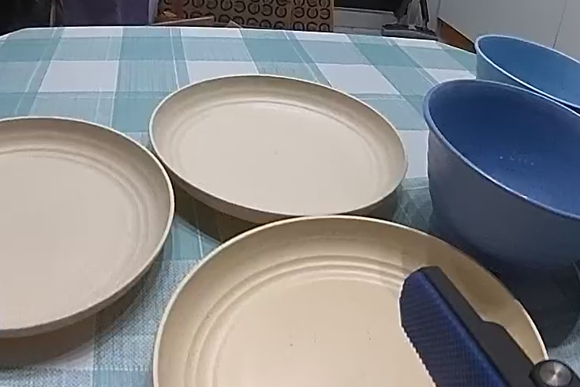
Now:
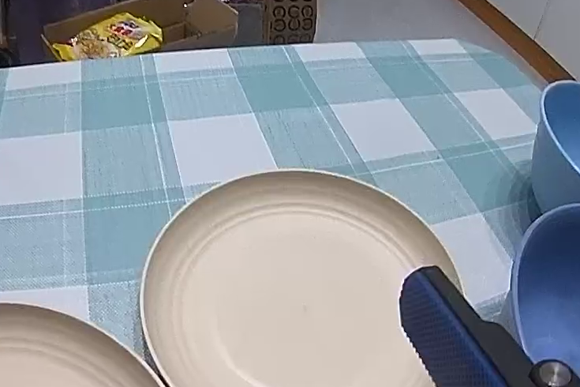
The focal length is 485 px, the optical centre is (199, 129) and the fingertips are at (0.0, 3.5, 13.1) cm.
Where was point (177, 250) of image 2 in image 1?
[182, 110]
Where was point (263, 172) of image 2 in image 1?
[252, 76]
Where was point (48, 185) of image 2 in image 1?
[89, 82]
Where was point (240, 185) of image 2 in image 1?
[234, 82]
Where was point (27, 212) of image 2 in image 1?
[70, 94]
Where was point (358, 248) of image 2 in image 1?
[325, 129]
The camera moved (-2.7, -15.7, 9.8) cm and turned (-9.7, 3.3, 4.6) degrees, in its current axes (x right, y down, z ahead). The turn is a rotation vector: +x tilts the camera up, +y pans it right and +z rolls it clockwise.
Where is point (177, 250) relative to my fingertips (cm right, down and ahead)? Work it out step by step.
Same point in image 1: (182, 110)
Lens distortion: small
With the camera's turn undone = (182, 110) rotated by (9.7, -3.3, -4.6) degrees = (148, 29)
Shift in y = 29 − 250 = -221 px
Pixels from centre = 29 − 129 = -100 px
Depth = (focal length × move down − pixels from centre × move ahead) ÷ shift = (485 × (-15.7) − (-100) × 9.8) ÷ (-221) = (-7614.5 − (-980)) ÷ (-221) = -6634.5 ÷ (-221) = 30.0 cm
Right of the camera ≈ -1.3 cm
Down from the camera ≈ 7.7 cm
From the fingertips = (right, down, depth) − fingertips = (-1.3, 7.7, 30.0) − (0.0, 3.5, 13.1) = (-1.3, 4.2, 16.9) cm
Would closing now pinch that exact spot? no
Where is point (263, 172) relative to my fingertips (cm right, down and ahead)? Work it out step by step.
Same point in image 1: (252, 76)
Lens distortion: small
With the camera's turn undone = (252, 76) rotated by (9.7, -3.3, -4.6) degrees = (217, -12)
Shift in y = -12 − 172 = -184 px
Pixels from centre = -12 − 129 = -141 px
Depth = (focal length × move down − pixels from centre × move ahead) ÷ shift = (485 × (-15.7) − (-141) × 9.8) ÷ (-184) = (-7614.5 − (-1381.8)) ÷ (-184) = -6232.7 ÷ (-184) = 33.9 cm
Right of the camera ≈ 4.6 cm
Down from the camera ≈ 3.1 cm
From the fingertips = (right, down, depth) − fingertips = (4.6, 3.1, 33.9) − (0.0, 3.5, 13.1) = (4.6, -0.4, 20.8) cm
Would closing now pinch that exact spot? no
